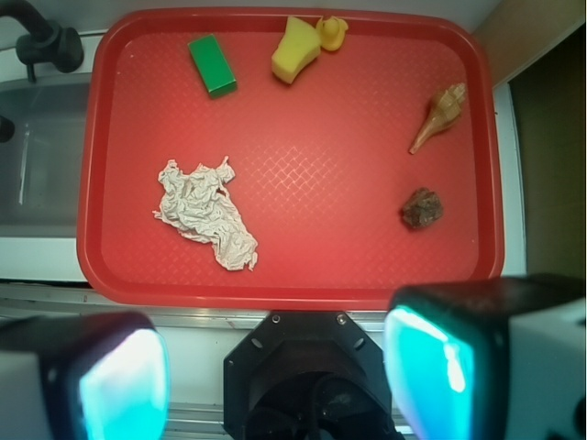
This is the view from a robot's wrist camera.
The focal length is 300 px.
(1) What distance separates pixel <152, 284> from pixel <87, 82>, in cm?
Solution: 22.4 cm
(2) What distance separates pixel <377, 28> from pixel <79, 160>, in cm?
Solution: 33.7 cm
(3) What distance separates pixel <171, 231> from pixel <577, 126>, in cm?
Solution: 38.6 cm
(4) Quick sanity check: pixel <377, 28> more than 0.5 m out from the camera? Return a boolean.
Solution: False
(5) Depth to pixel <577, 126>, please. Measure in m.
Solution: 0.239 m
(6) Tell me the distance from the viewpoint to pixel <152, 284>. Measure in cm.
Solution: 28.6 cm
